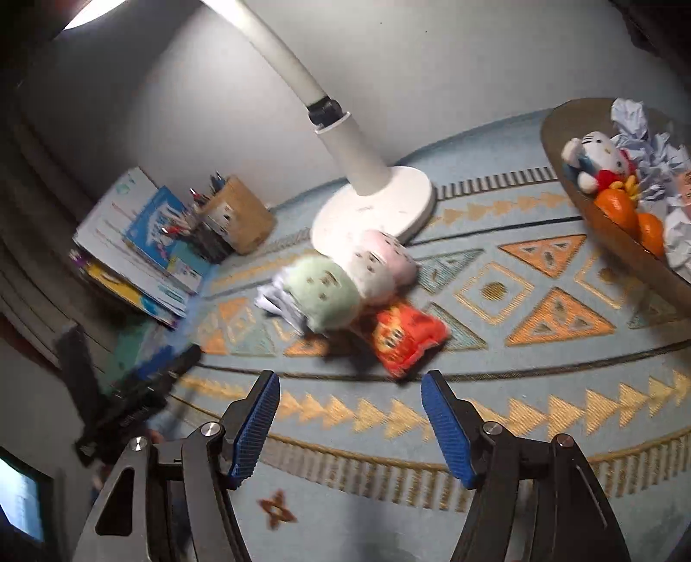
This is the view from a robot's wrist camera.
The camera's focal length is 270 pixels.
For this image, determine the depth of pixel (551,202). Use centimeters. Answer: Maybe 18.6cm.
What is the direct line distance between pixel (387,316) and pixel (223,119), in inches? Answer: Around 15.5in.
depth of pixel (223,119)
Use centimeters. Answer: Around 30.9cm.
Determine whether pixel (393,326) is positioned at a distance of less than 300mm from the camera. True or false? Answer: true
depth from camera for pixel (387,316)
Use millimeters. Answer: It's roughly 194mm from the lens.
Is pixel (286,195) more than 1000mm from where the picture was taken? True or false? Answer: false
